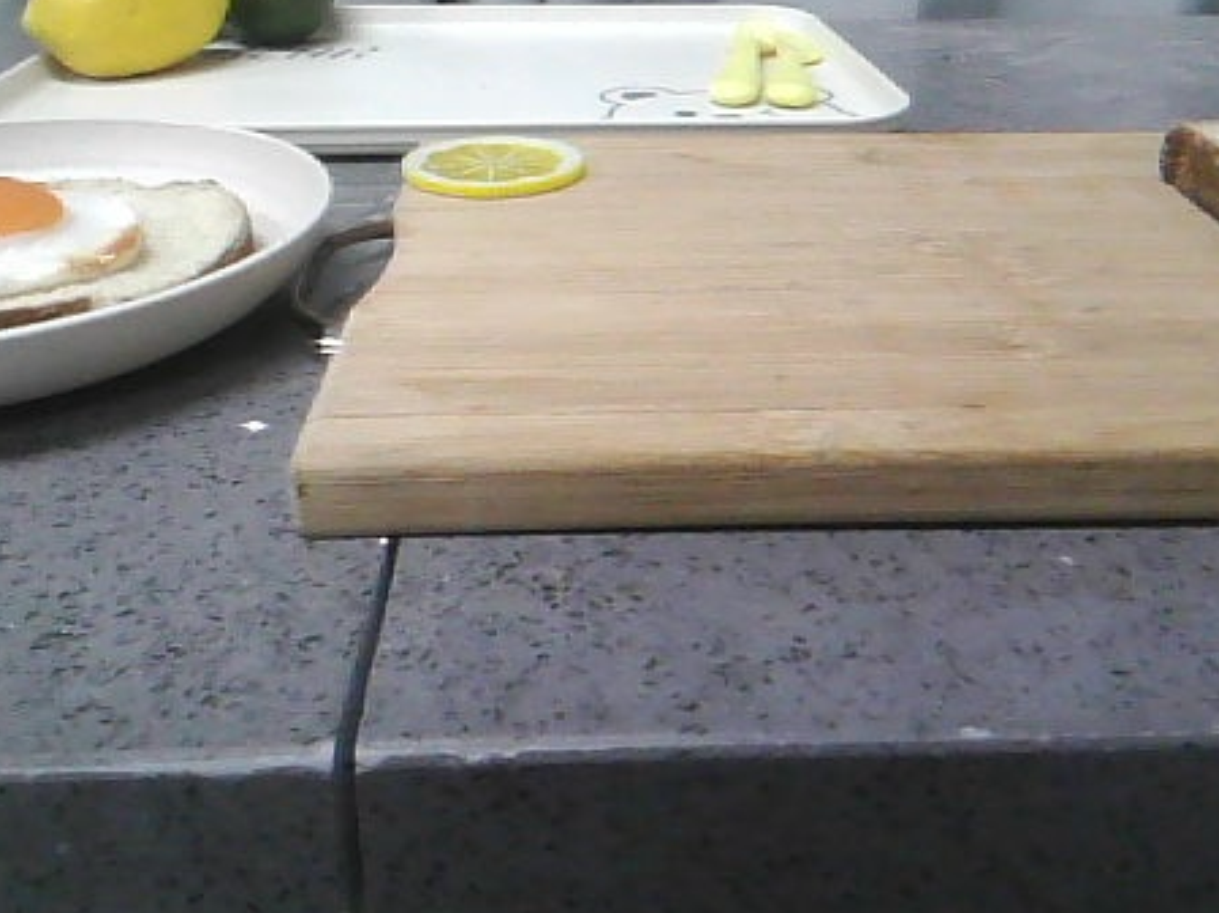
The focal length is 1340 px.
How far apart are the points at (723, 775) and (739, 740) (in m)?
0.006
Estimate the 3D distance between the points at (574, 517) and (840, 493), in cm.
5.2
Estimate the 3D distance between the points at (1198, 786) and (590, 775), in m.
0.097
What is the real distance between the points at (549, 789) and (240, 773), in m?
0.047
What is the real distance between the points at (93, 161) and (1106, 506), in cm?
34.0
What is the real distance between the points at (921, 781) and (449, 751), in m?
0.074
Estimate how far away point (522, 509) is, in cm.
25.8
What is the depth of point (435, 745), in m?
0.206
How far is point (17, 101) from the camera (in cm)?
57.3
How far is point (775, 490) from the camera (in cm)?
25.7
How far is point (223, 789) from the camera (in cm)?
20.4
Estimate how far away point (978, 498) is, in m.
0.260
